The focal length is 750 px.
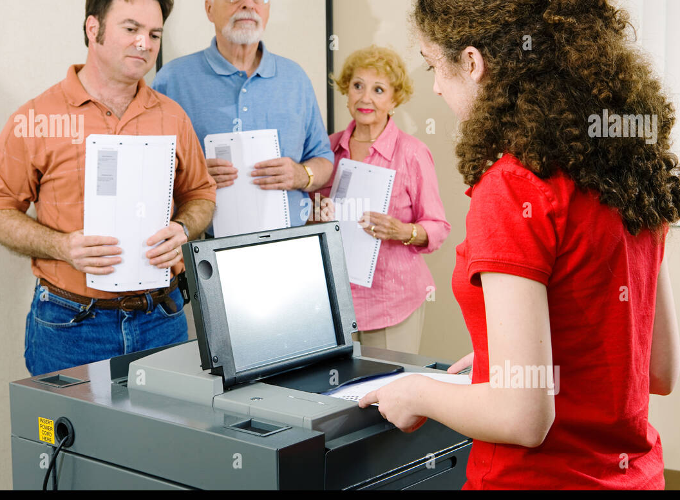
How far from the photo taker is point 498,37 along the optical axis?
3.22ft

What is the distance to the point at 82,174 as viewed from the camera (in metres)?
2.10

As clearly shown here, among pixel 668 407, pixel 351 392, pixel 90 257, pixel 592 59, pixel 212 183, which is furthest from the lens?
pixel 668 407

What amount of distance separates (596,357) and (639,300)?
10cm

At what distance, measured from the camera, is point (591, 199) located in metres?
0.92

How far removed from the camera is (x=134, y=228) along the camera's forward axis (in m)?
2.02

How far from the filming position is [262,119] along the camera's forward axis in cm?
267

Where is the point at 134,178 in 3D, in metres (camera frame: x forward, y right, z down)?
(1.98, -0.54, -0.19)

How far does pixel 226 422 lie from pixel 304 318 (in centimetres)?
28

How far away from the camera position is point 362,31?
3669 mm

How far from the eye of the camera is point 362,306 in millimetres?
2861

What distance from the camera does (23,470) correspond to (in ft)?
4.22

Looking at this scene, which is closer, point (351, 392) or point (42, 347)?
point (351, 392)

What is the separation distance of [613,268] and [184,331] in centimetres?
162

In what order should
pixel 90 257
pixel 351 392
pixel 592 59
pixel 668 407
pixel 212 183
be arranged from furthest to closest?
1. pixel 668 407
2. pixel 212 183
3. pixel 90 257
4. pixel 351 392
5. pixel 592 59

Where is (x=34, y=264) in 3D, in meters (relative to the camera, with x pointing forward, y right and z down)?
(2.15, -0.88, 0.04)

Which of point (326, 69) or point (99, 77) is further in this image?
point (326, 69)

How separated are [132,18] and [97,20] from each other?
108mm

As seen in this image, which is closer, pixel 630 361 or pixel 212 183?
pixel 630 361

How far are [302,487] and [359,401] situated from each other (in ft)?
0.58

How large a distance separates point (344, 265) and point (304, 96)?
152 cm

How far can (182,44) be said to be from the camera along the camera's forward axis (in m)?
2.91

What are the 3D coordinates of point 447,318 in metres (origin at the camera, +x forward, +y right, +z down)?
(3.62, 0.51, 0.33)
